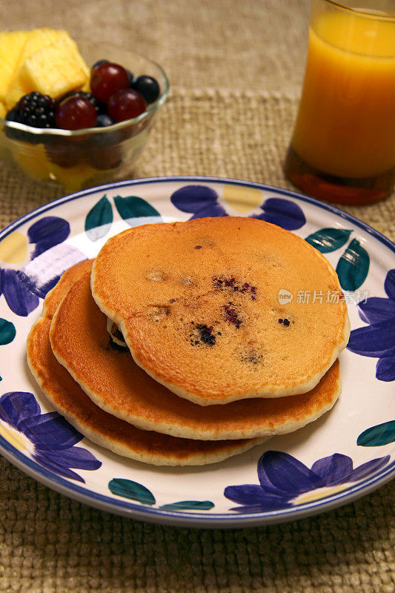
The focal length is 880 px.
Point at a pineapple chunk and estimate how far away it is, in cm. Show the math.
Location: (27, 53)
Opposite edges: (5, 97), (70, 37)
Size in pixels = √((70 - 5)² + (97 - 37)²) = 88 px
Physical size ≈ 5.6 cm
Depth = focal length × physical size / size in pixels = 880 × 5.6 / 88 = 56.0 cm
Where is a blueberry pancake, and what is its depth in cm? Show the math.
Location: (158, 401)
Opposite edges: (52, 343), (299, 428)
Size in pixels = √((299 - 52)² + (428 - 343)²) = 261 px
Physical size ≈ 12.3 cm
Depth = focal length × physical size / size in pixels = 880 × 12.3 / 261 = 41.5 cm
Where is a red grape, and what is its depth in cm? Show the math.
Location: (75, 113)
Opposite edges: (55, 115), (95, 112)
Size in pixels = √((95 - 55)² + (115 - 112)²) = 40 px
Physical size ≈ 2.5 cm
Depth = focal length × physical size / size in pixels = 880 × 2.5 / 40 = 55.0 cm
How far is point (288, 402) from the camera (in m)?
0.419
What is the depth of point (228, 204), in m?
0.534
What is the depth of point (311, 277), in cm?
46.0
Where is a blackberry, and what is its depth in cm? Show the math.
Location: (34, 111)
Opposite edges: (7, 113), (54, 110)
Size in pixels = √((54 - 7)² + (113 - 110)²) = 47 px
Physical size ≈ 2.9 cm
Depth = focal length × physical size / size in pixels = 880 × 2.9 / 47 = 54.3 cm
